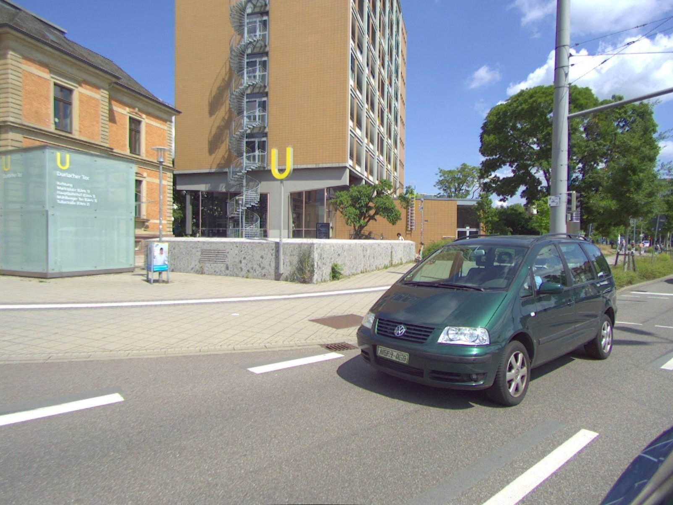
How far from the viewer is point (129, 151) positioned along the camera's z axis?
2807cm

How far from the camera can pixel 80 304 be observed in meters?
8.97

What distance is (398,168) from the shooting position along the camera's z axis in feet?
228

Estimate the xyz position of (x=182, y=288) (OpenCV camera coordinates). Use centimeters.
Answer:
(-433, 98, 1154)

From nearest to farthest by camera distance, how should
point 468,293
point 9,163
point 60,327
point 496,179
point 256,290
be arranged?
point 468,293
point 60,327
point 256,290
point 9,163
point 496,179

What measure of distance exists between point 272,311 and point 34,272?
9592 mm

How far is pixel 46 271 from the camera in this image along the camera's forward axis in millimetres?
13059

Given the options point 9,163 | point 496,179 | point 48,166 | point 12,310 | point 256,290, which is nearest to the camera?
point 12,310

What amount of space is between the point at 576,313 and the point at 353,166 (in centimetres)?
3446

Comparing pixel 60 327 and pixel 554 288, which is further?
pixel 60 327

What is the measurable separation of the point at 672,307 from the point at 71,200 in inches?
710

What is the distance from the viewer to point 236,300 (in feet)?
33.3

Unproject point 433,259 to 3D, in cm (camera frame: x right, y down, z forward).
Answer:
(133, 10, 579)

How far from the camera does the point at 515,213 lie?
2377 inches

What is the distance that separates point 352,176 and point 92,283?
31.8 meters

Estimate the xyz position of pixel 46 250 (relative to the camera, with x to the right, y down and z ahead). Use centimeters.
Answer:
(-935, -5, 1304)

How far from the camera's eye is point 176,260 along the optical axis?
1634 centimetres

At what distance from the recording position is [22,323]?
23.4ft

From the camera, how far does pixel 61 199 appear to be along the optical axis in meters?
13.4

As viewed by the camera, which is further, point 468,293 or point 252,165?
point 252,165

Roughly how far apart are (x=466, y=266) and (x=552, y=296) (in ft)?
5.82

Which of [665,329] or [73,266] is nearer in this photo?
[665,329]

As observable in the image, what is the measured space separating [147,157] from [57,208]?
17.4 meters
